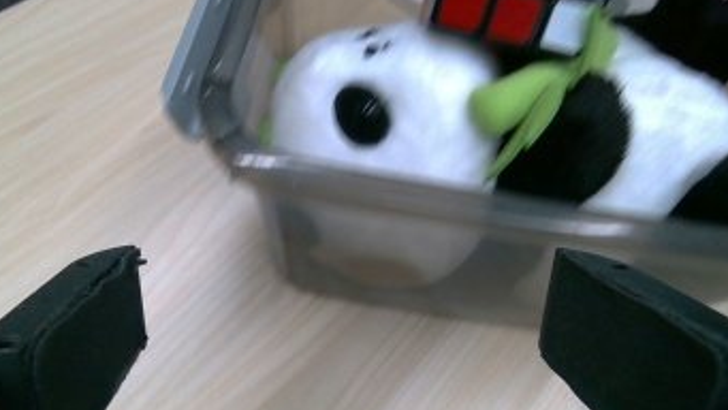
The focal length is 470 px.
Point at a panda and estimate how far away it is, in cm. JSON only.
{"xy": [641, 154], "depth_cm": 16.6}
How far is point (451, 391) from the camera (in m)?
0.234
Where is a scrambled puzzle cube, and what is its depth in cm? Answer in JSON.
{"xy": [519, 18], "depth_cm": 16.8}
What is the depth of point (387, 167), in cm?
17.7
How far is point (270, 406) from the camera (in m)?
0.228
